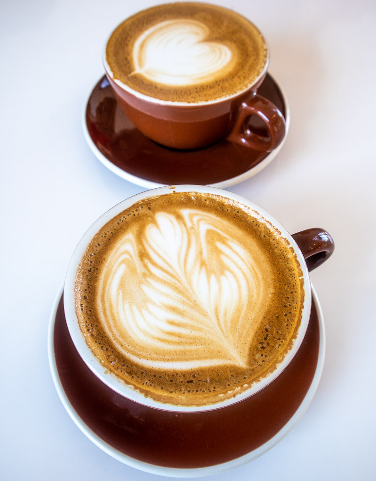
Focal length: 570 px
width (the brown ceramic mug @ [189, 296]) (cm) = 12.0
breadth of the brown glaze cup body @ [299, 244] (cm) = 11.9
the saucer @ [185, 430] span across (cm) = 12.5
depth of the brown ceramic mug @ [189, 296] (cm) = 30.4
